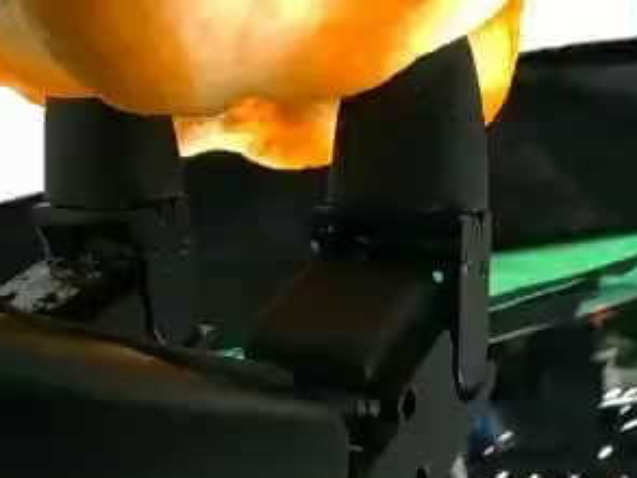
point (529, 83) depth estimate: 37.8 inches
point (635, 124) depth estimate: 37.9 inches
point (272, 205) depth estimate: 35.8 inches
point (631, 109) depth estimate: 38.1 inches
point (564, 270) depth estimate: 41.5 inches
